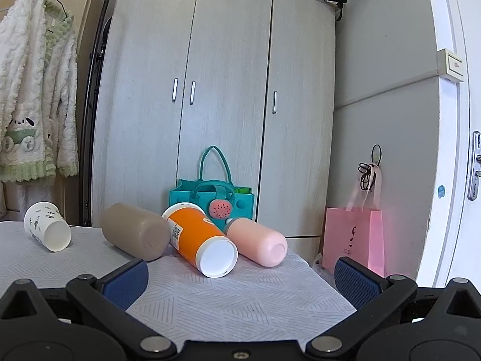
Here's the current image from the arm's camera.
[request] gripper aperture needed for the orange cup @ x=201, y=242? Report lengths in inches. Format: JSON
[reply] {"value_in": 2.5}
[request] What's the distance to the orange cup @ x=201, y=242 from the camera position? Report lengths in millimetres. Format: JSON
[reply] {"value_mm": 382}
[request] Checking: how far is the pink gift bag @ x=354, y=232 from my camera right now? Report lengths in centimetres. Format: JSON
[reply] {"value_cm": 100.9}
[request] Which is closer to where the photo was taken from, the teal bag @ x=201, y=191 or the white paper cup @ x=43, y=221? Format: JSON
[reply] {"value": "white paper cup"}
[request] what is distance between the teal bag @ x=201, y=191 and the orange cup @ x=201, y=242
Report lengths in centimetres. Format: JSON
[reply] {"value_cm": 67.9}
